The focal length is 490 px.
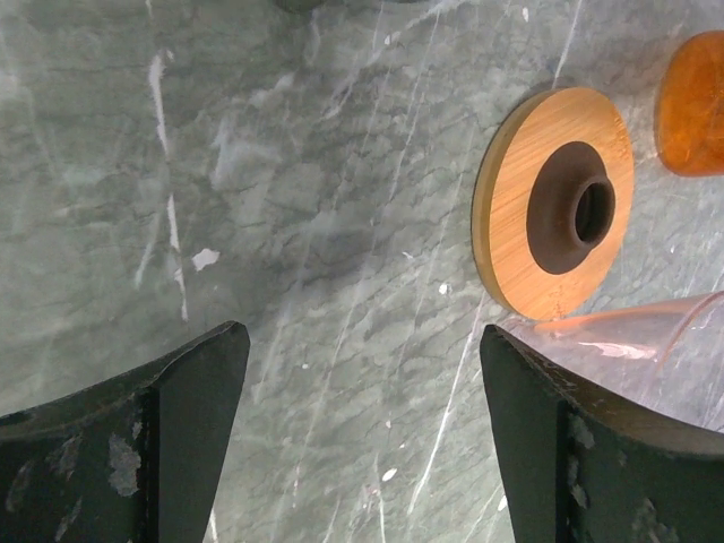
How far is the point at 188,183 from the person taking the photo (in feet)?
0.520

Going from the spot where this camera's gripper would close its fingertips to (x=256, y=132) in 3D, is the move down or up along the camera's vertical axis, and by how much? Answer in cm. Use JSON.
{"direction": "up", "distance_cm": 6.5}

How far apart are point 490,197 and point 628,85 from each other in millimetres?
134

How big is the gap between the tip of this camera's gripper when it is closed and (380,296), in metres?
0.062

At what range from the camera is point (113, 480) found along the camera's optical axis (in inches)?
3.04

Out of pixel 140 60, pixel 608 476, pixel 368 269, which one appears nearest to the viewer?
pixel 608 476

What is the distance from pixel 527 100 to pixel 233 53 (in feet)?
0.457

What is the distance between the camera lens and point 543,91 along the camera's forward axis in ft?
0.777

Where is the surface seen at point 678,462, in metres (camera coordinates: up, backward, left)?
(-0.020, -0.049, -0.033)

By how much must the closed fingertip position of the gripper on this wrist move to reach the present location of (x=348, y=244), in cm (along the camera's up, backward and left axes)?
(2.9, -4.7, 0.5)

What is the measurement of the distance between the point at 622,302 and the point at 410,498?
0.196m

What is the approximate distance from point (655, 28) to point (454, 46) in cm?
15.9

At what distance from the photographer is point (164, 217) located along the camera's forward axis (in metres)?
0.157

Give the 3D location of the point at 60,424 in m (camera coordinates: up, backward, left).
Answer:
(-0.023, -0.073, 0.044)

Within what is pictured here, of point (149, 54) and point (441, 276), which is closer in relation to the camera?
point (149, 54)

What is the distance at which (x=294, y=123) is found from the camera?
173mm

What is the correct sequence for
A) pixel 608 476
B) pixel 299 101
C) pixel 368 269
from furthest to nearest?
pixel 368 269
pixel 299 101
pixel 608 476

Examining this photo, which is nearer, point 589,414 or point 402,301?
point 589,414

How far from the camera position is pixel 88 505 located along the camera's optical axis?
71 millimetres

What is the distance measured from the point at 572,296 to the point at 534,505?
19.6 centimetres

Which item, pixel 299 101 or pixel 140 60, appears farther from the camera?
pixel 299 101

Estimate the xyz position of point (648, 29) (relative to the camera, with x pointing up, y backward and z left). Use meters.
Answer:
(0.139, -0.273, -0.166)

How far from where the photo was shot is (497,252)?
8.92 inches

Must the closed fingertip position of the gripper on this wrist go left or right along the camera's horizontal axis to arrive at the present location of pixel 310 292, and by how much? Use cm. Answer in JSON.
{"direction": "left", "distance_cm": 2.0}

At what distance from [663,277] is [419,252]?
0.238m

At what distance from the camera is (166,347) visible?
167 mm

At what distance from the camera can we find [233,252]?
0.172m
